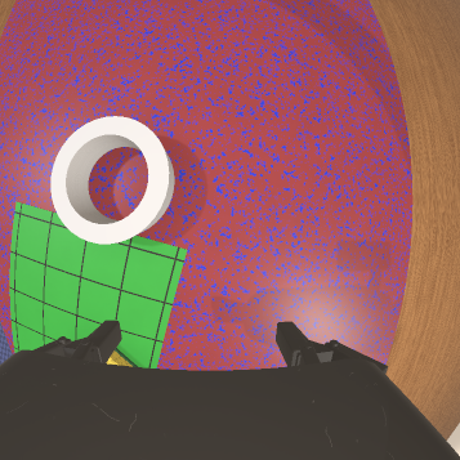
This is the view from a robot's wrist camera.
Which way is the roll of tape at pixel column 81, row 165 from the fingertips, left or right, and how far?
114 mm to the left
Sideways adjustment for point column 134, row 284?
74 mm to the left
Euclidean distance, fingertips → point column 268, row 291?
141 mm
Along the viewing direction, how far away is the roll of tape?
194 mm
